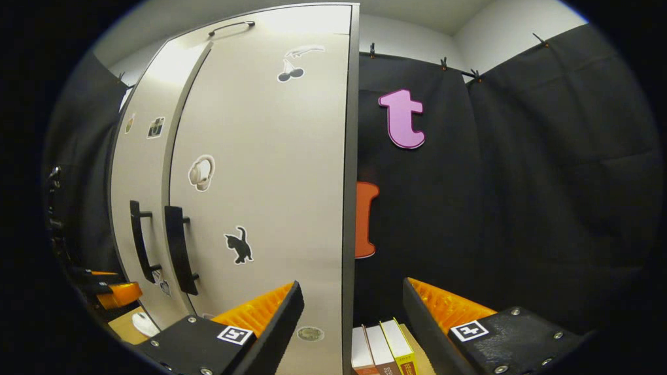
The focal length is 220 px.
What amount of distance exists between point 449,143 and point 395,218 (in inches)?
15.51

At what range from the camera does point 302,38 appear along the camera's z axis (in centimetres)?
25.9

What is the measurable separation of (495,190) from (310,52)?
0.794 meters

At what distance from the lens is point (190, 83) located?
22.8 cm

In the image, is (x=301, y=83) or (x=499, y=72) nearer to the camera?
(x=301, y=83)

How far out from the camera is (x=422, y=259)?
2.210 ft

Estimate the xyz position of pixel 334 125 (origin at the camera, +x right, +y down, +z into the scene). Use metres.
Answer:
(0.000, -0.090, 0.252)

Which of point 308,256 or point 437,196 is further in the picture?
point 437,196

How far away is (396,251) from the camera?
0.687 meters

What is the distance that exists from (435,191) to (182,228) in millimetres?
738

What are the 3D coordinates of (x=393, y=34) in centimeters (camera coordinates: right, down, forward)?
(45.7, -143.8, 120.1)

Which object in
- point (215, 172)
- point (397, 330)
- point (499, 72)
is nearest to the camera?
point (215, 172)

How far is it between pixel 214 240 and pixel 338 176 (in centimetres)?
18.9

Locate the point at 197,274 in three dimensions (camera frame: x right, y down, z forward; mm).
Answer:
(-200, 141, 226)

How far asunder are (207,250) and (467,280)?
894mm

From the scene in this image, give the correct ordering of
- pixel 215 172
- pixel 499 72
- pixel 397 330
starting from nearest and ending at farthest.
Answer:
1. pixel 215 172
2. pixel 397 330
3. pixel 499 72

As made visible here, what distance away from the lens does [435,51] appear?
1.186 metres

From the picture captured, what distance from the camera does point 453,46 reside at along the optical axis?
1.231 m

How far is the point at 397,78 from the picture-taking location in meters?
0.744

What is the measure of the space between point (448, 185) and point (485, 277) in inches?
18.24

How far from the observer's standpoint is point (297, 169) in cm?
24.6

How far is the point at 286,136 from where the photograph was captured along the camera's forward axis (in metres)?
0.246
